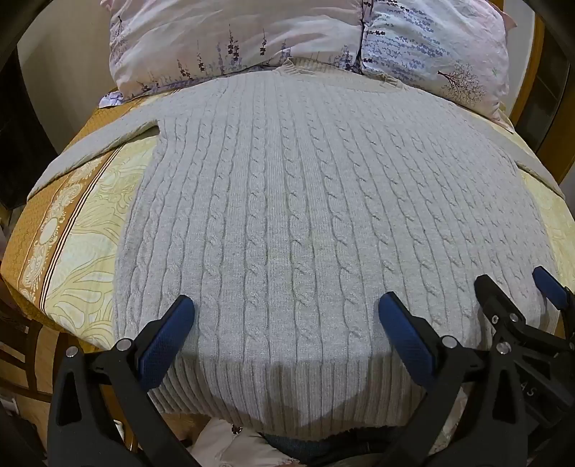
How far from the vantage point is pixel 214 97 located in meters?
0.198

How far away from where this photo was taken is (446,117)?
0.682 feet

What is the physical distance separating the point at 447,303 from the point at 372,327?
0.043 meters

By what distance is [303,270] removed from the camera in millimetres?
95

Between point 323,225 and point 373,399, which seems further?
point 323,225

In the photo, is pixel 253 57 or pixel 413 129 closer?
pixel 413 129

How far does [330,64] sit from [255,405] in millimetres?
387

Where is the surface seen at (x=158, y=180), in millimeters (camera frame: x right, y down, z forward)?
(-82, -39, 123)

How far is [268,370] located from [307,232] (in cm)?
6.4

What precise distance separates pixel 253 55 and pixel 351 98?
0.168 meters

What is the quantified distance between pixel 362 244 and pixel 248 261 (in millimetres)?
54

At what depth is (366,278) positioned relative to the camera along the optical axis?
0.093 m

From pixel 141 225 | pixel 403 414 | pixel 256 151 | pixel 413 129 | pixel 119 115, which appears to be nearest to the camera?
pixel 403 414

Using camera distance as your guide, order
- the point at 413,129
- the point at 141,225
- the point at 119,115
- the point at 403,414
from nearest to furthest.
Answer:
the point at 403,414
the point at 141,225
the point at 413,129
the point at 119,115

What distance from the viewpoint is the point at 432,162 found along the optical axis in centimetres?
14.3

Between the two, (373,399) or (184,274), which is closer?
(373,399)

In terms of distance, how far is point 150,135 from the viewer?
0.166 meters

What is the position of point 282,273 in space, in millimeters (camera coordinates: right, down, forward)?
(-1, 14, 94)

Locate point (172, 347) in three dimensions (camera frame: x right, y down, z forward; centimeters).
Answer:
(-4.1, 3.9, 6.7)

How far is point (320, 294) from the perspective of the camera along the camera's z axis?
3.52 inches

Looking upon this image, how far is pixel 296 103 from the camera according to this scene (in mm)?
187

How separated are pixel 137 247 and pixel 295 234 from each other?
82mm

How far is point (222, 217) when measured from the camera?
109 millimetres
